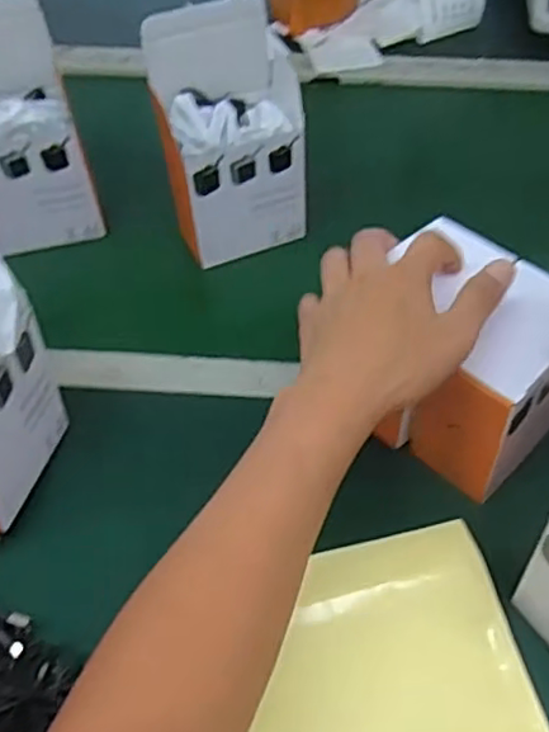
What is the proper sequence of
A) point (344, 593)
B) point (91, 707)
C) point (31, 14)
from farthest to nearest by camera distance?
point (31, 14) > point (344, 593) > point (91, 707)

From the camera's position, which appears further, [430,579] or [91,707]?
[430,579]

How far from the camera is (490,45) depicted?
858 mm

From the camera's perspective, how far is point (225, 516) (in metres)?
0.336

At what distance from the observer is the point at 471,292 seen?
1.330 ft

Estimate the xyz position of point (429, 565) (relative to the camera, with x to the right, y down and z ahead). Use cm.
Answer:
(9.7, 12.5, 46.3)

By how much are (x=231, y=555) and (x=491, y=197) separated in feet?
2.245

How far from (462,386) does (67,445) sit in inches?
11.29

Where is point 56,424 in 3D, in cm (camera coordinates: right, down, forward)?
(-15.3, 4.2, 53.6)

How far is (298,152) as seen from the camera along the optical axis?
0.614 metres

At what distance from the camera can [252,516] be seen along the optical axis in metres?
0.333

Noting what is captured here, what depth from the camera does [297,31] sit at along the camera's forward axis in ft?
2.827

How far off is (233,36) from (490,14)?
41.7 centimetres

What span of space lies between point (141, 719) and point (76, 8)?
1.131 m

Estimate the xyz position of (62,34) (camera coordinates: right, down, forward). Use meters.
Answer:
(-0.317, -0.496, 1.180)

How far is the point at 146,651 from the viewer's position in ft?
1.008

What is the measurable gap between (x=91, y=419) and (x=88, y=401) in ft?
0.044

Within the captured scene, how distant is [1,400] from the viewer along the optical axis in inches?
18.17

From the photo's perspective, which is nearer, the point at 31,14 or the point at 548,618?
the point at 548,618

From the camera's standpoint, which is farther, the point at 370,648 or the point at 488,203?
the point at 488,203

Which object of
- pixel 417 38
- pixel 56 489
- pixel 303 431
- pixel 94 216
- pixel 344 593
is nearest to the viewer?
pixel 303 431

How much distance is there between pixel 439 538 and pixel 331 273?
0.184 metres

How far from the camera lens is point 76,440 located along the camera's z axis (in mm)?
554
